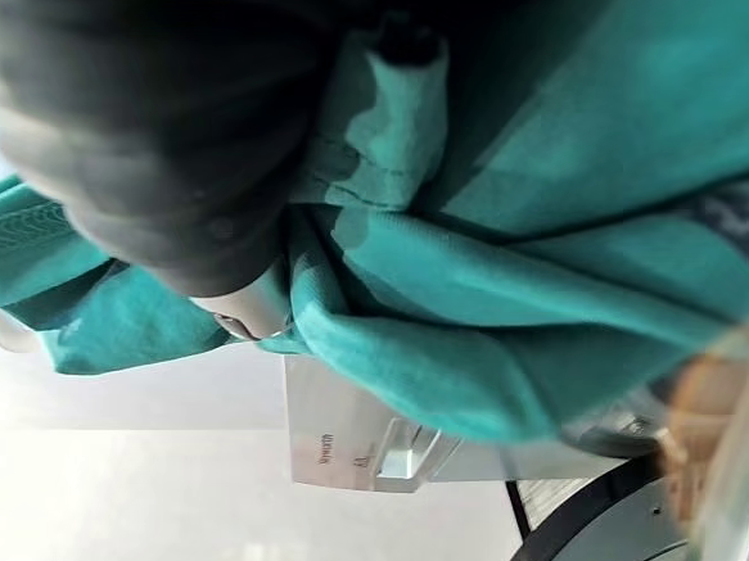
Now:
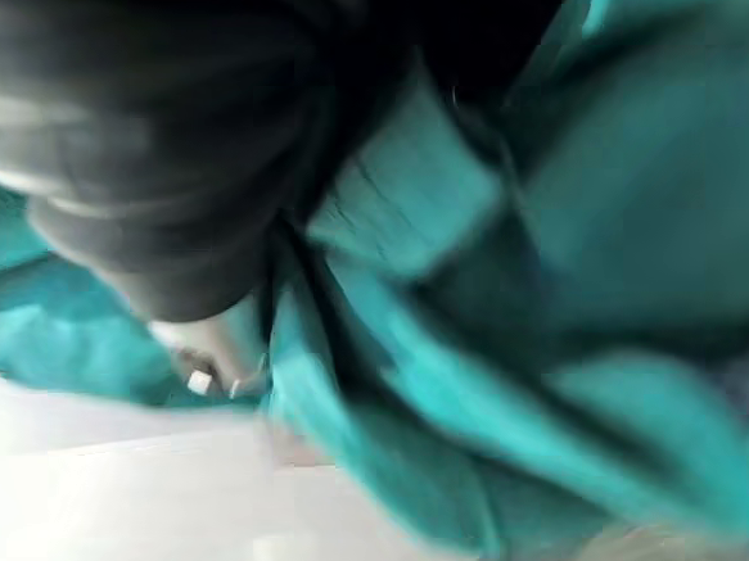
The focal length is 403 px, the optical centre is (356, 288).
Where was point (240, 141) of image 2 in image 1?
moved
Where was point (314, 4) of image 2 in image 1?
on the gripper
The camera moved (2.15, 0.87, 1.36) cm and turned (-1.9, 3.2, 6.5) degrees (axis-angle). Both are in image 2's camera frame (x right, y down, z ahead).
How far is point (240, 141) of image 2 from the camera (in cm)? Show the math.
Match in image 1: it moved, so can't triangulate
Depth by eye ≈ 6.6 cm
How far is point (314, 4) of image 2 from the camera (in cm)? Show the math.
Match in image 1: it moves with the camera, so can't triangulate
Depth by eye ≈ 7.1 cm
